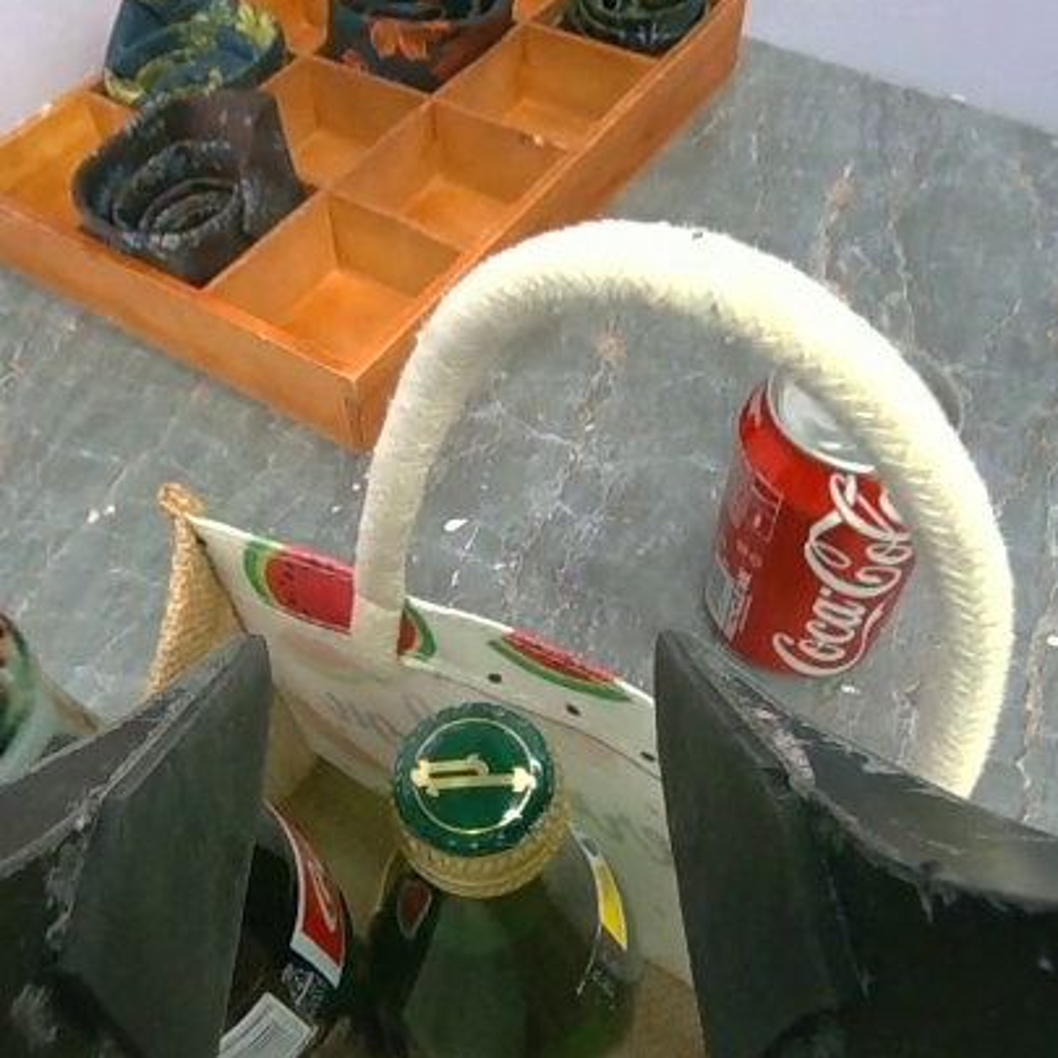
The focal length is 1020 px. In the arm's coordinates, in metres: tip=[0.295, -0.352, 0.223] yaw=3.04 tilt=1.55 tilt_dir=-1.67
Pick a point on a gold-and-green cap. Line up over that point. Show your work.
Gold-and-green cap: pixel (474, 779)
Going straight down, the gripper lands at: (473, 734)
Error right in the image: about 0.000 m
Error up in the image: about -0.007 m
Image right, in the arm's axes = (cos(yaw), sin(yaw)) = (cos(3.04), sin(3.04)) = (-0.995, 0.101)
Image up, in the arm's axes = (-sin(yaw), cos(yaw)) = (-0.101, -0.995)
Move = error right * image right + error up * image up = 0.000 * (-0.995, 0.101) + (-0.007) * (-0.101, -0.995) = (0.001, 0.007) m
New position = tip + move = (0.295, -0.352) + (0.001, 0.007) = (0.296, -0.345) m
Distance to move = sqrt(0.001^2 + 0.007^2) = 0.007 m
Already lined up (within 0.02 m)? 0.007 < 0.02, so yes
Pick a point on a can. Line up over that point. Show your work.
Can: pixel (811, 565)
Going straight down, the gripper lands at: (473, 734)
Error right in the image: about 0.093 m
Error up in the image: about 0.100 m
Image right, in the arm's axes = (cos(yaw), sin(yaw)) = (cos(3.04), sin(3.04)) = (-0.995, 0.101)
Image up, in the arm's axes = (-sin(yaw), cos(yaw)) = (-0.101, -0.995)
Move = error right * image right + error up * image up = 0.093 * (-0.995, 0.101) + 0.100 * (-0.101, -0.995) = (-0.103, -0.090) m
New position = tip + move = (0.295, -0.352) + (-0.103, -0.090) = (0.192, -0.442) m
Distance to move = sqrt((-0.103)^2 + (-0.090)^2) = 0.137 m
Already lined up (within 0.02 m)? 0.137 >= 0.02, so no
